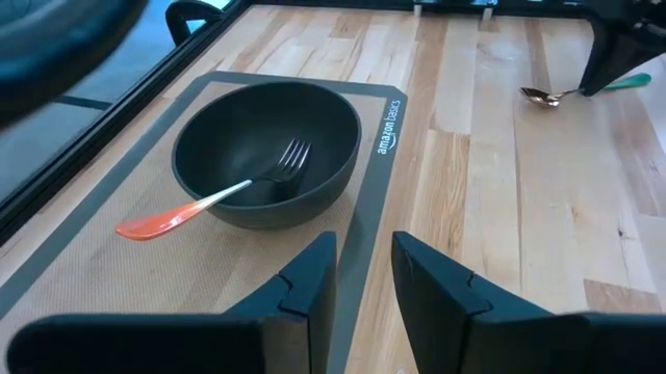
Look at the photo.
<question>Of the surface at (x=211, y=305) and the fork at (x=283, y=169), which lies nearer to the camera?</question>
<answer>surface at (x=211, y=305)</answer>
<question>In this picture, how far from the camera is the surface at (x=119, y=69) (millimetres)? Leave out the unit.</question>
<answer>2273</answer>
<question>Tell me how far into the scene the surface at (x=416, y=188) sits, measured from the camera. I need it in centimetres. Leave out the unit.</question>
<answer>31.7</answer>
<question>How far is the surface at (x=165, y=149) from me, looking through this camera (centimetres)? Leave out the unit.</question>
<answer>38.3</answer>
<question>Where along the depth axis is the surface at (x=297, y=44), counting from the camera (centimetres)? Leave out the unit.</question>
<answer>51.6</answer>
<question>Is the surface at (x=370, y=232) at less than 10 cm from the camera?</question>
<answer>no</answer>
